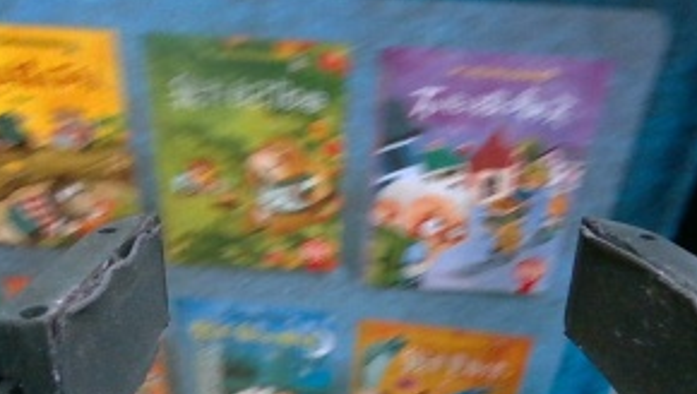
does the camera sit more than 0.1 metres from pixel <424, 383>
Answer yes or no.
Yes.
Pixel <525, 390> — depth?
Around 0.130 metres.
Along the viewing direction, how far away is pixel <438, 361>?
Around 0.130 metres.
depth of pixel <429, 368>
Around 0.131 metres.
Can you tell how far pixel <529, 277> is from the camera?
Around 0.118 metres.
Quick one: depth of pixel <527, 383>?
Around 0.129 metres.
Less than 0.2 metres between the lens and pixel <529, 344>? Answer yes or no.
Yes.
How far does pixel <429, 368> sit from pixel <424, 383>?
Around 0.005 metres.
